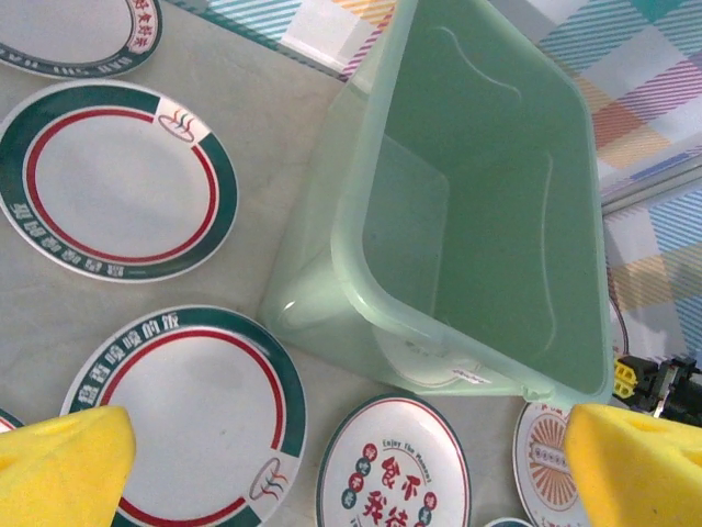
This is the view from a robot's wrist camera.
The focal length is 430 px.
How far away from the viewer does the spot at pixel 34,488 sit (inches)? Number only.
2.6
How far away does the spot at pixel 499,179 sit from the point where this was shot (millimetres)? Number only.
523
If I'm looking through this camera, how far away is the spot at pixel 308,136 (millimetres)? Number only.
493
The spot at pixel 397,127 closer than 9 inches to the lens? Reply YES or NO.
NO
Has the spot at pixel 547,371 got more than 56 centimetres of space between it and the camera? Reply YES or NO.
NO
